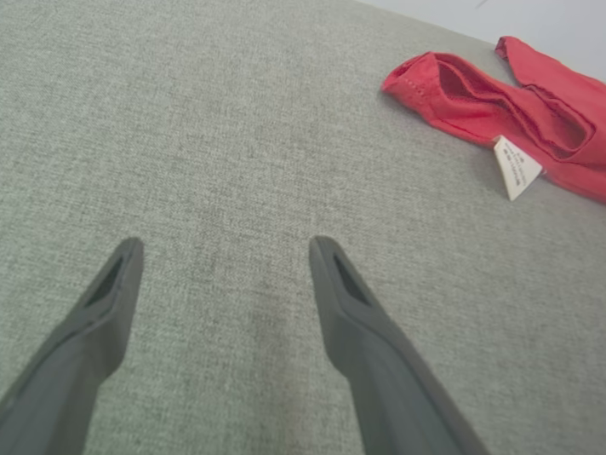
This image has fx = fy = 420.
which farther the garment at [596, 135] vs the point at [471, 197] = The garment at [596, 135].
line length the point at [604, 24] to the point at [538, 273] = 0.578 m.
straight-line distance the point at [343, 152] to the garment at [596, 135] = 0.132 m.
camera depth of the point at [372, 228] = 0.165 m.
deeper of the point at [185, 180] and the point at [538, 273] = The point at [538, 273].
the point at [343, 152] camera depth = 0.187 m.
how much farther the point at [604, 24] is than the point at [9, 267] = 0.487 m.
